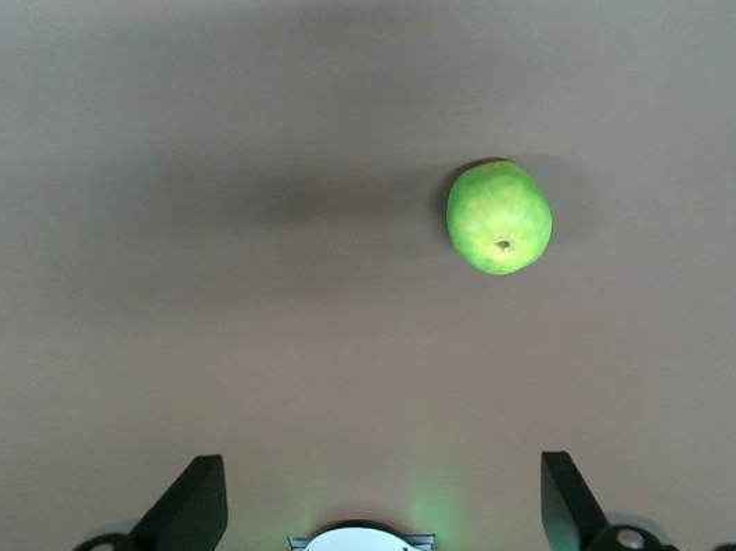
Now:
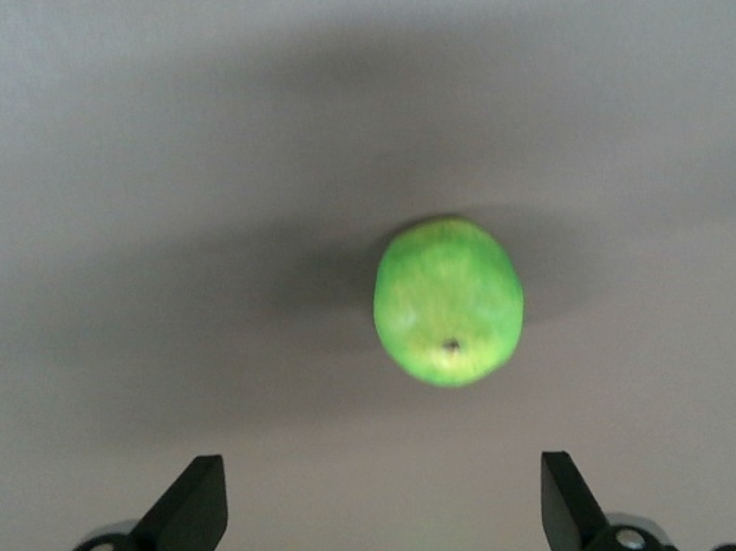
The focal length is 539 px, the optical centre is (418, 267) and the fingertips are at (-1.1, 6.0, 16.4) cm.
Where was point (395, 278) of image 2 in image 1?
[471, 196]
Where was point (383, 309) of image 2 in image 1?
[459, 215]
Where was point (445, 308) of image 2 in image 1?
[505, 217]
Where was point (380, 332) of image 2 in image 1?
[454, 233]
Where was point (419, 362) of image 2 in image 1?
[480, 253]
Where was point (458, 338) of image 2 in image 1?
[509, 239]
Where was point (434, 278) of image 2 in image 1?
[499, 197]
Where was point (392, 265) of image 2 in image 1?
[468, 187]
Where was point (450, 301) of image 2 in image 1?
[509, 213]
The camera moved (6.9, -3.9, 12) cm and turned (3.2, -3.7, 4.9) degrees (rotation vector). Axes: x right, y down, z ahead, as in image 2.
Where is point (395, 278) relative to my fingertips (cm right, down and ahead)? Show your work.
Match in image 1: (471, 196)
Lens distortion: small
Without the rotation = (471, 196) rotated by (-3.2, 3.7, -4.9) degrees = (501, 220)
Parallax in x = 501 - 395 = 106 px
Pixels from centre = 501 - 418 = 83 px
Depth = (focal length × move right - pixels from centre × move ahead) / parallax = (539 × 6.9 - 83 × 12) / 106 = (3719.1 - 996) / 106 = 2723.1 / 106 = 25.7 cm
Right of the camera = (x - centre x) × depth / focal length = (395 - 418) × 25.7 / 539 = -1.1 cm
Down from the camera = (y - centre y) × depth / focal length = (278 - 267) × 25.7 / 539 = 0.5 cm
Offset = (right, down, depth) - fingertips = (-1.1, 0.5, 25.7) - (-1.1, 6.0, 16.4) = (0.0, -5.5, 9.3) cm
Between the fingers? no
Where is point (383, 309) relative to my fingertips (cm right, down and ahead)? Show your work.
Match in image 1: (459, 215)
Lens distortion: small
Without the rotation = (459, 215) rotated by (-3.2, 3.7, -4.9) degrees = (491, 240)
Parallax in x = 491 - 383 = 108 px
Pixels from centre = 491 - 418 = 73 px
Depth = (focal length × move right - pixels from centre × move ahead) / parallax = (539 × 6.9 - 73 × 12) / 108 = (3719.1 - 876) / 108 = 2843.1 / 108 = 26.3 cm
Right of the camera = (x - centre x) × depth / focal length = (383 - 418) × 26.3 / 539 = -1.7 cm
Down from the camera = (y - centre y) × depth / focal length = (309 - 267) × 26.3 / 539 = 2.0 cm
Offset = (right, down, depth) - fingertips = (-1.7, 2.0, 26.3) - (-1.1, 6.0, 16.4) = (-0.6, -4.0, 9.9) cm
Between the fingers? no
